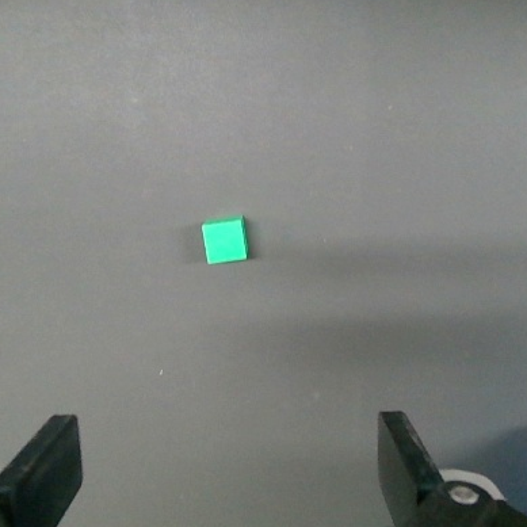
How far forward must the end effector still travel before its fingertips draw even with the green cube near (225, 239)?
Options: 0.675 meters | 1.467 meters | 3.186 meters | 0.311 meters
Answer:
0.311 meters
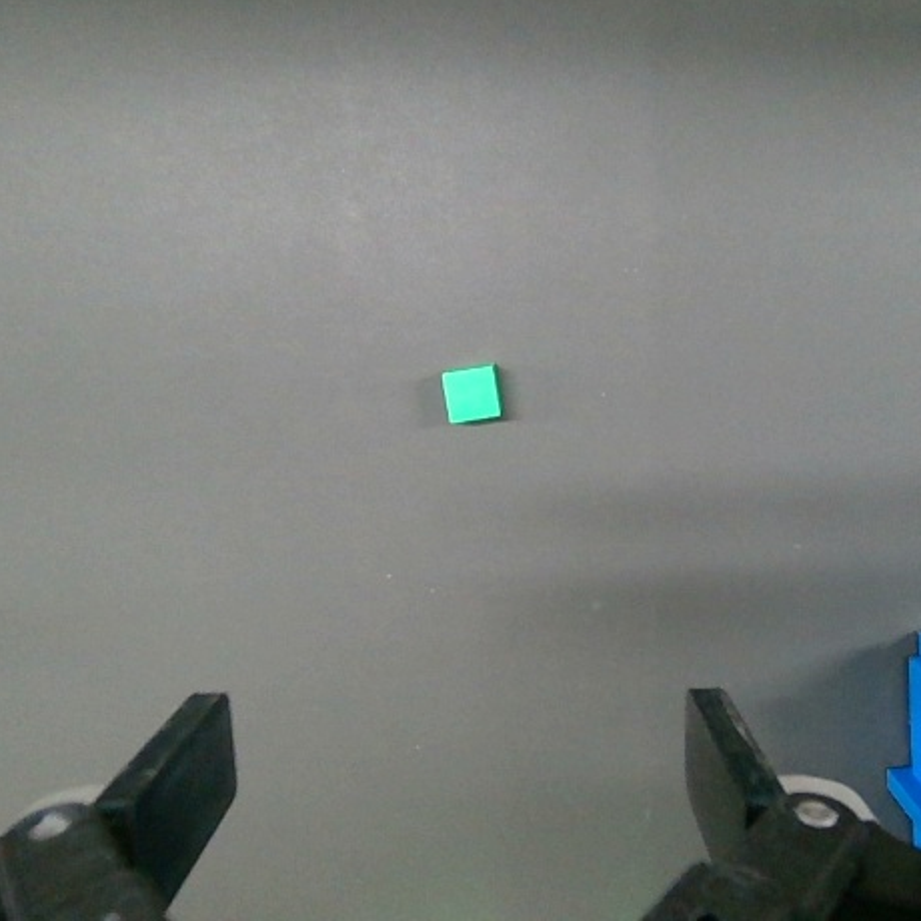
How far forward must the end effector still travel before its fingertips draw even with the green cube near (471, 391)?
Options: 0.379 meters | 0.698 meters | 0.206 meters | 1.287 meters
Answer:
0.379 meters
